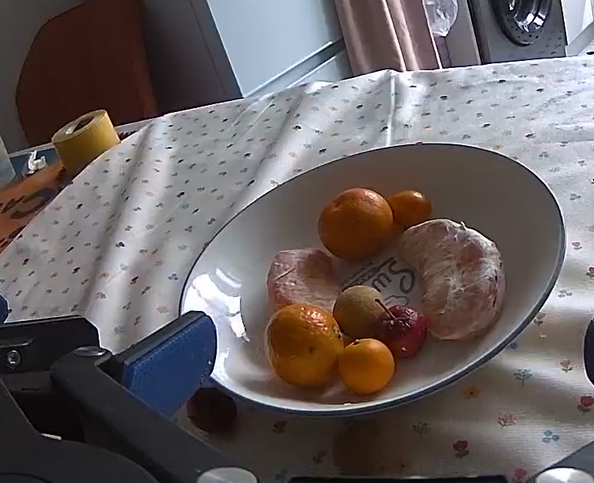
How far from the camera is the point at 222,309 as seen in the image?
1.050 ft

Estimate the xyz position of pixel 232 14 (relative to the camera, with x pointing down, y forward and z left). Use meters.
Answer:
(-0.450, 1.093, 0.141)

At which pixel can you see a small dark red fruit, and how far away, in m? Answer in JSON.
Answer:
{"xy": [214, 411], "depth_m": 0.271}

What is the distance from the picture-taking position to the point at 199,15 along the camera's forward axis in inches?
42.46

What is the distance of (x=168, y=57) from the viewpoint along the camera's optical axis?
122.6 cm

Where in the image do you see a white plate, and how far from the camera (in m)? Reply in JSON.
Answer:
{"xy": [536, 211], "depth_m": 0.276}

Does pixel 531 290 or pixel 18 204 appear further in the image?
pixel 18 204

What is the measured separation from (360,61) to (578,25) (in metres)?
1.342

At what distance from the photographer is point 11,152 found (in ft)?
4.464

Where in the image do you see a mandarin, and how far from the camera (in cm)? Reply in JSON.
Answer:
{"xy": [356, 222], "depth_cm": 32.3}

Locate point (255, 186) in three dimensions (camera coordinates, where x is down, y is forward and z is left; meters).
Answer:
(-0.043, 0.458, 0.033)

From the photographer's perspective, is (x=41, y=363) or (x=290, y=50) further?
(x=290, y=50)

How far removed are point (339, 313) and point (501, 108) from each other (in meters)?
0.267

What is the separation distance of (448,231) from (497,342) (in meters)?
0.097

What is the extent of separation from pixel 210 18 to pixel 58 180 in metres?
0.542

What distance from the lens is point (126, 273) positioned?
427 mm

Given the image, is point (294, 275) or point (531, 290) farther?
point (294, 275)

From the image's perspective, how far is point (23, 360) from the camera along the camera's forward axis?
0.587 feet

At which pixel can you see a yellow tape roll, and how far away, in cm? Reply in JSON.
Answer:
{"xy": [86, 140], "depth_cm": 65.0}

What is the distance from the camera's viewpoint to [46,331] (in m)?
0.188

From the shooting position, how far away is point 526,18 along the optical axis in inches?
69.64
